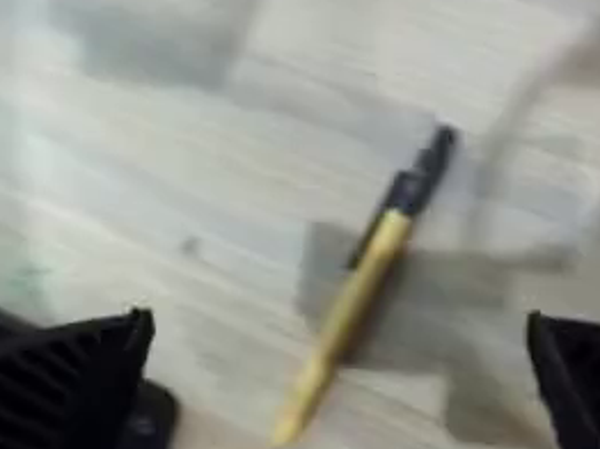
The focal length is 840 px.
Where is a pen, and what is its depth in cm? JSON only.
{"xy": [415, 184], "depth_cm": 30.4}
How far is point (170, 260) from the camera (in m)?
0.355
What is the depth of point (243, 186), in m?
0.336
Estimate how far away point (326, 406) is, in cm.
34.2
